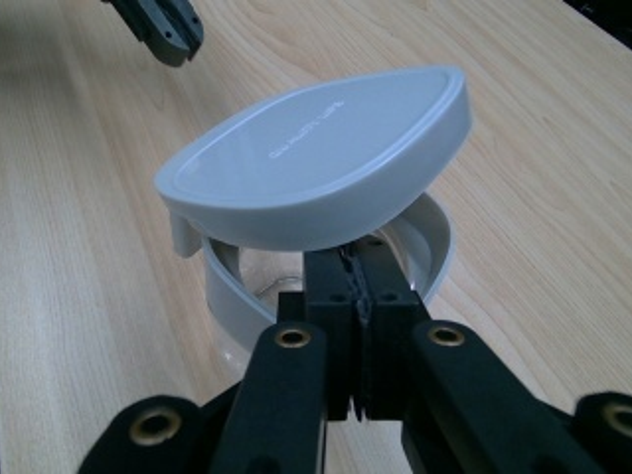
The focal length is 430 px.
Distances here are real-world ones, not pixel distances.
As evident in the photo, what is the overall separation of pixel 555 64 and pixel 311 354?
1.503ft

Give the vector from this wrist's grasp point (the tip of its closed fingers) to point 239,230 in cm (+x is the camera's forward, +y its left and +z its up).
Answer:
(-1.3, 2.4, 0.8)

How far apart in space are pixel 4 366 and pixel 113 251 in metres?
0.075

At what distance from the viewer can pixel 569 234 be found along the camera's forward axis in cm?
29.6

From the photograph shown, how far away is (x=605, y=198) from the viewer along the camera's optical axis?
32.1 centimetres

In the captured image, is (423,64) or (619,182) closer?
(619,182)

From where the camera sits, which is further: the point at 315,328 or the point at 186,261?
the point at 186,261

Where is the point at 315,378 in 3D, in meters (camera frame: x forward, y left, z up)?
(0.062, 0.000, -0.020)

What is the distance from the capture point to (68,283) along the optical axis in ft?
0.741

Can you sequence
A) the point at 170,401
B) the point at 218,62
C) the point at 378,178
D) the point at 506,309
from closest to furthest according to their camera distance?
the point at 170,401
the point at 378,178
the point at 506,309
the point at 218,62

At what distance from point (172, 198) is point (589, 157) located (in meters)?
0.351

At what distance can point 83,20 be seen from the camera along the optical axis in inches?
14.03

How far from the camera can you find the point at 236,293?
11.1 centimetres

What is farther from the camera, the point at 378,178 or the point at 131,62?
the point at 131,62

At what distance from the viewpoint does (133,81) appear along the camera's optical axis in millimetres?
324

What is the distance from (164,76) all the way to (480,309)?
0.284 m

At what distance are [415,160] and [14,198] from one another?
0.836 ft

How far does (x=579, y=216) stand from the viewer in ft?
1.007

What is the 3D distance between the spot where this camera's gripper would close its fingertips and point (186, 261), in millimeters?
154

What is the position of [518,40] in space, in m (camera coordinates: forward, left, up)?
(0.432, -0.203, 0.197)

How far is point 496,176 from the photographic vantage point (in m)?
0.318

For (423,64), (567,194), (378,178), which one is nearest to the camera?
(378,178)

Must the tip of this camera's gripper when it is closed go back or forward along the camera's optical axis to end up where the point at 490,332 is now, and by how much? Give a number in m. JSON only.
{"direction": "forward", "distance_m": 0.133}

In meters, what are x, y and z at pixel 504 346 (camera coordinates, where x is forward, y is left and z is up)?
(0.242, -0.105, -0.061)

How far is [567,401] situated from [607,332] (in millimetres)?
56

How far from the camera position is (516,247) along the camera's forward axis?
283mm

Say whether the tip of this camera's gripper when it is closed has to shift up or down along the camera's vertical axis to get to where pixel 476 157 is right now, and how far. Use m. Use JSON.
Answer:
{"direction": "up", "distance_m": 0.067}
